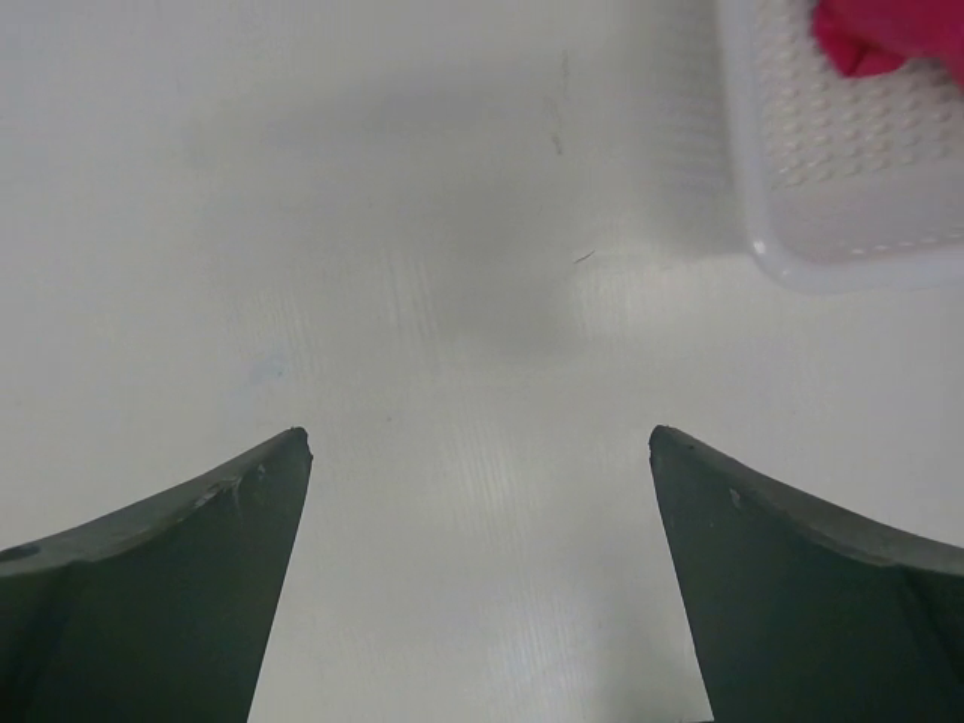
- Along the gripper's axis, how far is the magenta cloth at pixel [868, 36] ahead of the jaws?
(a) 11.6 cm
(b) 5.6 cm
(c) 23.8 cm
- c
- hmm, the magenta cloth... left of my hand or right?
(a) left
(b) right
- b
